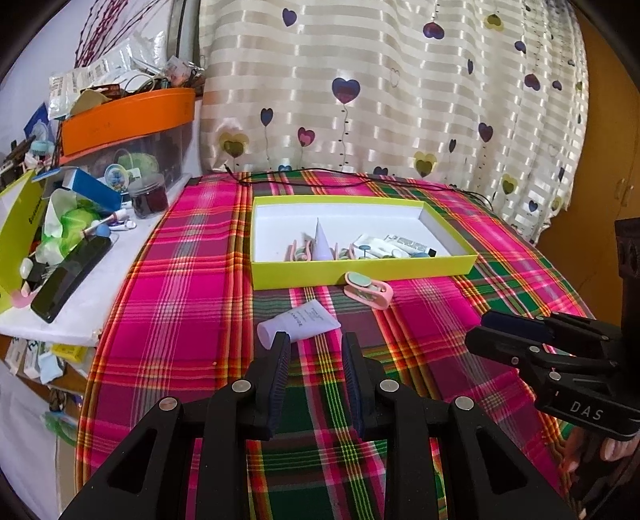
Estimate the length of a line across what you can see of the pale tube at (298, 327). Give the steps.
True size ~ 2.7 cm
Edge pixels: (292, 308), (302, 340)
Apparent size = sqrt((302 - 292)**2 + (340 - 308)**2) = 34 px
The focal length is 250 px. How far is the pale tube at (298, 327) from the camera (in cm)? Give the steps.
Distance from the camera = focal length * true size / apparent size = 250 * 2.7 / 34 = 19.9 cm
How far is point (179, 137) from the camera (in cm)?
43.2
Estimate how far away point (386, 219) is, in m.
0.39
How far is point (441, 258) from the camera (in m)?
0.26
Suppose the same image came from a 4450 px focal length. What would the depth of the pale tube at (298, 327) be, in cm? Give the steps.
Distance from the camera = focal length * true size / apparent size = 4450 * 2.7 / 34 = 353.4 cm
